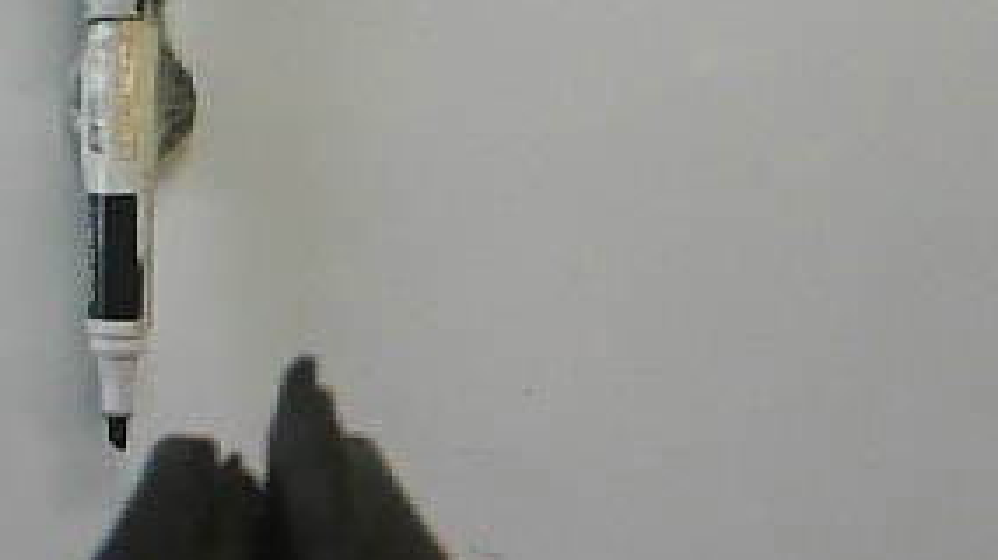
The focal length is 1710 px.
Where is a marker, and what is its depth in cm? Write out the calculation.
Pixel: (134, 85)
Opposite edges: (78, 140), (180, 140)
Size in pixels = 180 - 78 = 102 px
Real size ≈ 2.4 cm
Distance from the camera = focal length × real size / size in pixels = 1710 × 2.4 / 102 = 40.2 cm
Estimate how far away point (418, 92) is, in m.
0.398
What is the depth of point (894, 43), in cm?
38.9
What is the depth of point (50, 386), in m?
0.410
